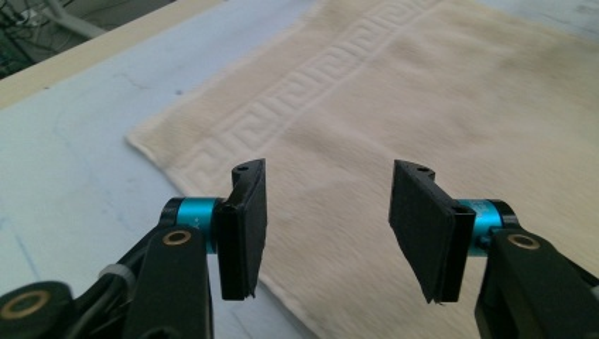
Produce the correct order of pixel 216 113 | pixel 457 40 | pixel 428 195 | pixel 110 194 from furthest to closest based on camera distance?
pixel 457 40 → pixel 216 113 → pixel 110 194 → pixel 428 195

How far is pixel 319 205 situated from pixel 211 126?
10.8 centimetres

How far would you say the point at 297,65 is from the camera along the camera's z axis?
0.28 metres

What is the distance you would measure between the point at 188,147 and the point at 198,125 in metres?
0.02

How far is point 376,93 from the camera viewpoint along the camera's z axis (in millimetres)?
253

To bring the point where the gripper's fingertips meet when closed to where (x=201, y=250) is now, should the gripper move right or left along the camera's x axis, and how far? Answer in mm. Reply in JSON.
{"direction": "left", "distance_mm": 30}

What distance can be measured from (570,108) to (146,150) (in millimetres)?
328

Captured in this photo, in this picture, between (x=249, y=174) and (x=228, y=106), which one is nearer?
(x=249, y=174)

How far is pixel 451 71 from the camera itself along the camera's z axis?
0.873 feet

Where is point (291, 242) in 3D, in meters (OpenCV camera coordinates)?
(-0.005, 0.044, 0.185)

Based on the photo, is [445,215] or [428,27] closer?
[445,215]

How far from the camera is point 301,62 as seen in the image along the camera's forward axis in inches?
10.95

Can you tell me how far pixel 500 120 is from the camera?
0.23 m

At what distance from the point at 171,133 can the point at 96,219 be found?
0.259ft

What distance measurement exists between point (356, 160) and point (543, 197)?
12.1 cm

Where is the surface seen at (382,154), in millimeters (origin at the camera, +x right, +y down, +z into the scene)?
(59, -11, 218)

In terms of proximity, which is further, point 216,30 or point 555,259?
point 216,30

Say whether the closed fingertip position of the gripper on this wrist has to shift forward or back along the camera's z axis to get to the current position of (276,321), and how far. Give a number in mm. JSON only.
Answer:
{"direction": "forward", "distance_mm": 48}

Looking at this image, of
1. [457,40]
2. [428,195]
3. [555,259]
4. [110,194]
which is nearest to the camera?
[555,259]

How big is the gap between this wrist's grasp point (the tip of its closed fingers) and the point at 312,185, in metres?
0.09

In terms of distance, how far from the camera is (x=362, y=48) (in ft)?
0.94

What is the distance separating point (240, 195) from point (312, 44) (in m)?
0.25

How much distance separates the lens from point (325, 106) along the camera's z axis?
24.6 centimetres

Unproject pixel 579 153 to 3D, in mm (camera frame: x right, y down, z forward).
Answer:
(197, -12, 214)

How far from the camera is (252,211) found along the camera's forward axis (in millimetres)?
82

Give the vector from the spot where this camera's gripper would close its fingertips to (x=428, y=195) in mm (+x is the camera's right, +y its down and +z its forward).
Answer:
(25, 0, -31)

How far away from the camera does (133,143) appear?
0.23 m
